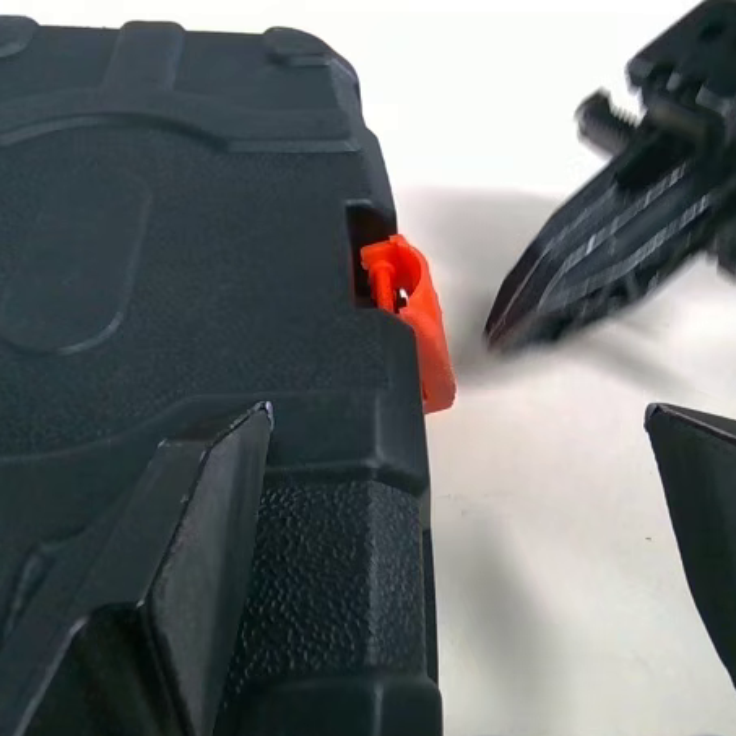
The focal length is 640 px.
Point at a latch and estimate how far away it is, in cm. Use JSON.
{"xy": [418, 317], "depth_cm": 13.5}
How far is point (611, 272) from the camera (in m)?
0.16
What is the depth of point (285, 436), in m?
0.10
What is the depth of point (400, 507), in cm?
10.1
